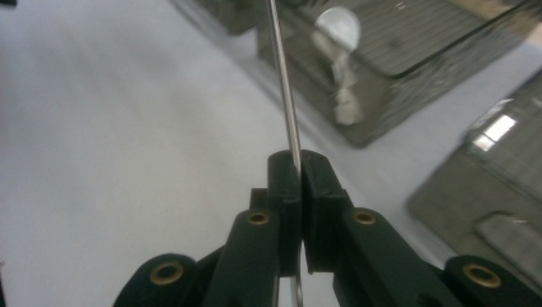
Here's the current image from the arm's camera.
nearer of pixel [35, 173] and pixel [263, 50]: Pixel [35, 173]
camera depth of pixel [114, 30]: 30.9 cm
camera distance pixel [73, 59] minus pixel [307, 49]: 7.5 cm
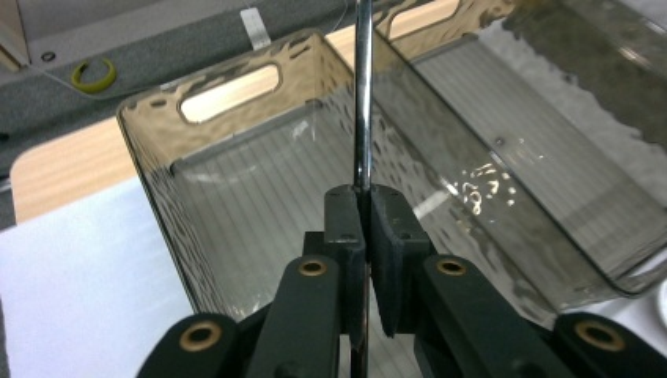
nearer of pixel [318, 128] and pixel [189, 27]: Pixel [318, 128]
camera depth of pixel [394, 76]: 26.9 cm
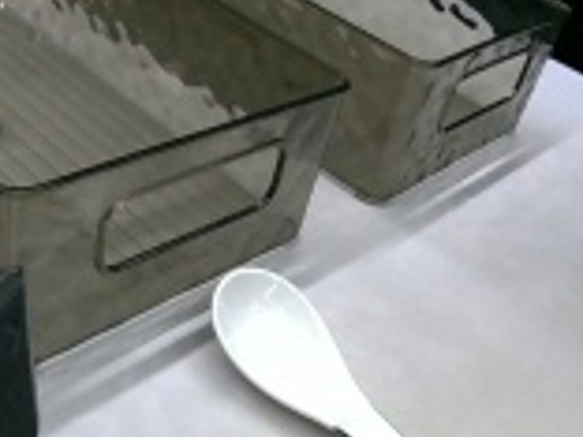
nearer of pixel [170, 128] and the spoon near [345, 397]: The spoon near [345, 397]
camera depth of pixel [244, 28]: 34.3 cm
